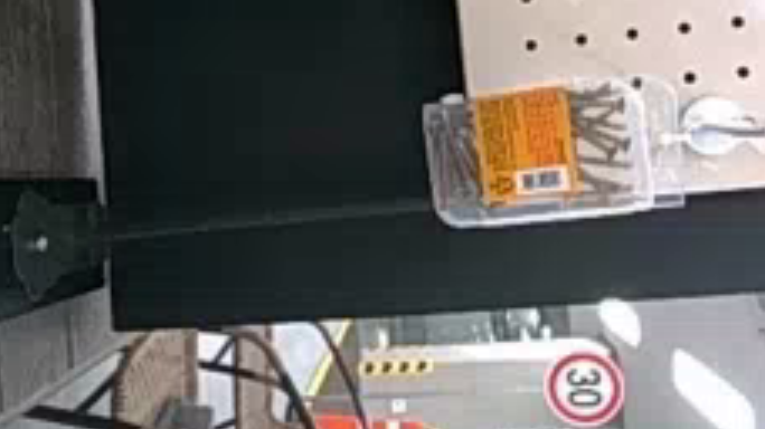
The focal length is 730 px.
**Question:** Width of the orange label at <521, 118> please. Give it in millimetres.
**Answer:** Maybe 42 mm.

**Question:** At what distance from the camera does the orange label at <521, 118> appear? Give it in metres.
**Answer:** Estimated at 0.347 m.

